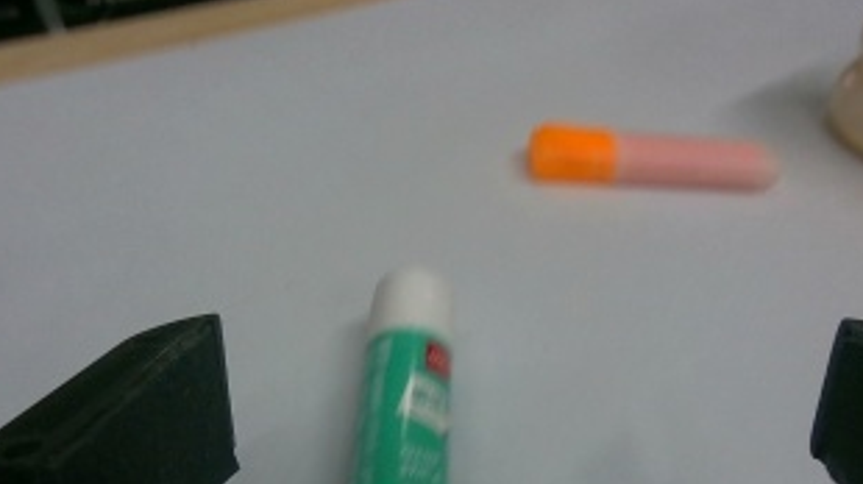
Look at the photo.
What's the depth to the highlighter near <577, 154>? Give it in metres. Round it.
Roughly 0.27 m.
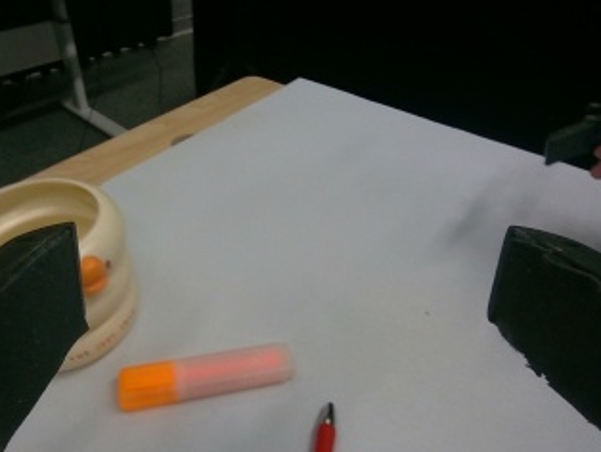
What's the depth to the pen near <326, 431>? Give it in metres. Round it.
Roughly 0.25 m.
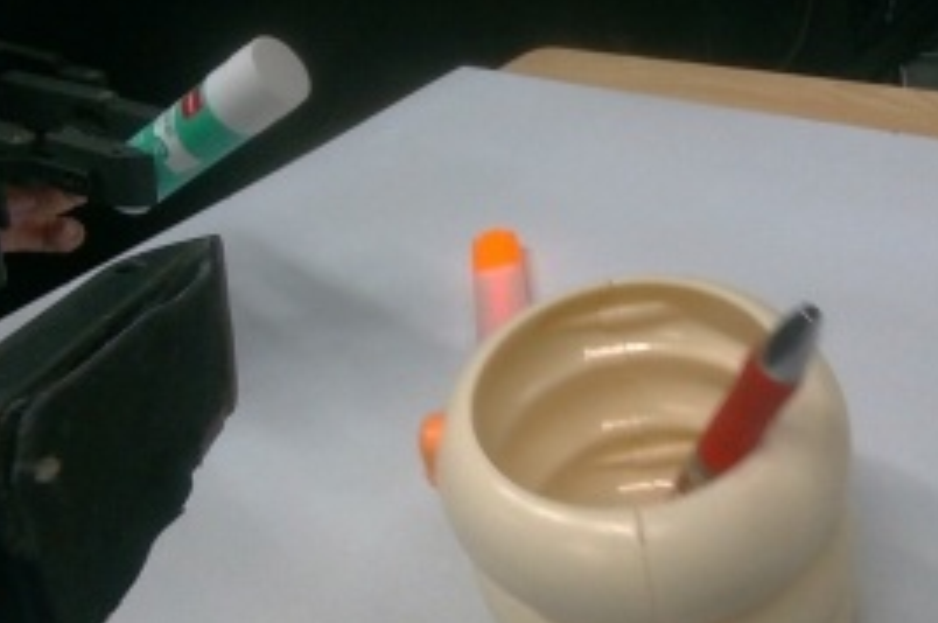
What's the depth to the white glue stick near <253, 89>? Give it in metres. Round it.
Roughly 0.25 m.
